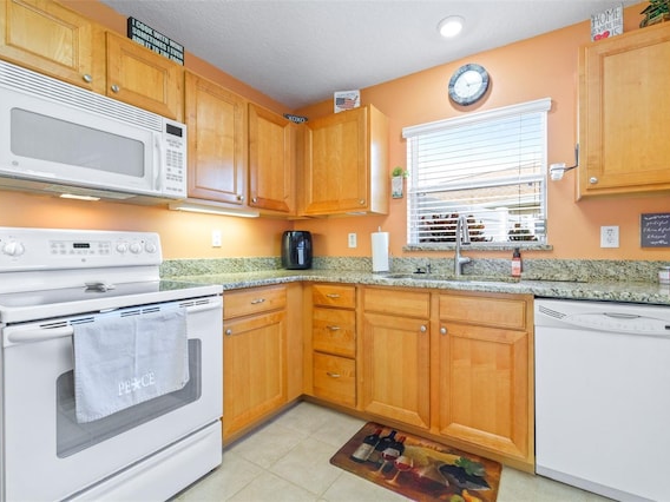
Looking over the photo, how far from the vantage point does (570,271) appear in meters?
1.87

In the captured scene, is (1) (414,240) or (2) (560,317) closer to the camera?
(2) (560,317)

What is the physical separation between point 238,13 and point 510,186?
1944 mm

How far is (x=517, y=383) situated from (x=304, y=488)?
1124 millimetres

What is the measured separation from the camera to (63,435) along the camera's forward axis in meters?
1.16

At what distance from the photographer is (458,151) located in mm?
2293

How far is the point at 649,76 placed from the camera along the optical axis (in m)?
1.48

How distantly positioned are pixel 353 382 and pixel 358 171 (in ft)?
4.79

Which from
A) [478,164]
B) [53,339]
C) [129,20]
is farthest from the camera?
[478,164]

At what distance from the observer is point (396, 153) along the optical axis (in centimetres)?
252

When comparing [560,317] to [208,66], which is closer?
[560,317]

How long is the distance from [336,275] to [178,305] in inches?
42.1

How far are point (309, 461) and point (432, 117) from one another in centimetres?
234

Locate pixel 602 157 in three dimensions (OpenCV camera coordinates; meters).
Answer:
(1.33, -0.47, 1.58)

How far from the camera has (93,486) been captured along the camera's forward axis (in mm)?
1229

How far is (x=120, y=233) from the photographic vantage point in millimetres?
1780

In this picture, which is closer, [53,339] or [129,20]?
[53,339]

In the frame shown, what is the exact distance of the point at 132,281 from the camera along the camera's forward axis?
1.81 meters

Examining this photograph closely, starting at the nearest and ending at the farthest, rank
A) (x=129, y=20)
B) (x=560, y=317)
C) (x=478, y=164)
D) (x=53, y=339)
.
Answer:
(x=53, y=339) → (x=560, y=317) → (x=129, y=20) → (x=478, y=164)

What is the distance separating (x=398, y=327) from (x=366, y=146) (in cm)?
128

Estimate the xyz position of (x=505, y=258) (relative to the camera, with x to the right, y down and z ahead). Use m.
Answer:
(1.11, 0.05, 2.07)

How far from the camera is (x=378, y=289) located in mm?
1984

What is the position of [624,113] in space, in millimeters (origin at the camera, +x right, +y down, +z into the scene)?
(1402, -664, 1526)
